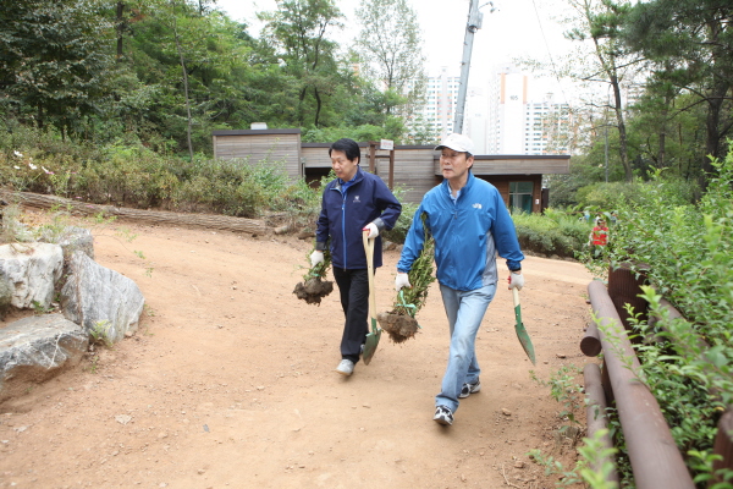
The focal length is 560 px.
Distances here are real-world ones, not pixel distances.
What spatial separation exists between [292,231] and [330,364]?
6.65 m

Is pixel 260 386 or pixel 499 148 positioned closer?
pixel 260 386

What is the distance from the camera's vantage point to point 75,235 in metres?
5.52

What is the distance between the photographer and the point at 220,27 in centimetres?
2706

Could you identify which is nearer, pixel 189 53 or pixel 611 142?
pixel 189 53

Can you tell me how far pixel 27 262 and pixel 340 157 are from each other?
8.86ft

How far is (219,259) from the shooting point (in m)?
8.62

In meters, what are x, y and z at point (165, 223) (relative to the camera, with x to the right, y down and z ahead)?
(-3.74, -0.40, 10.36)

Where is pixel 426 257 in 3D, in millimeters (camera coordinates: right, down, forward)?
(464, 98, 4273)

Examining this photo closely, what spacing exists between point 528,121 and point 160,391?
57.9m

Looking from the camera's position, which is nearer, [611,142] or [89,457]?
[89,457]

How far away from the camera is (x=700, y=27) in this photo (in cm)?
1335

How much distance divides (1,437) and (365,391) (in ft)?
8.30

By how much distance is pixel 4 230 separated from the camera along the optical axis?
16.0ft

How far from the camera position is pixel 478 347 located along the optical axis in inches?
236

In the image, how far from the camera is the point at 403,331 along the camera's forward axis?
158 inches

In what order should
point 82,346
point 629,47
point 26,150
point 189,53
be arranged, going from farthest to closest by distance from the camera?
point 189,53
point 629,47
point 26,150
point 82,346

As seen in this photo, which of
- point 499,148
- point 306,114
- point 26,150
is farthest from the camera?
point 499,148

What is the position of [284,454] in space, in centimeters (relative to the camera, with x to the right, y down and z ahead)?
(-53, 134, 355)

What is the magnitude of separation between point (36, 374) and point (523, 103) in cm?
5591

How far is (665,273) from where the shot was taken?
3.49 metres

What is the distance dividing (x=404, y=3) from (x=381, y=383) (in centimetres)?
4954

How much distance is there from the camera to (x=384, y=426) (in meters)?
3.93
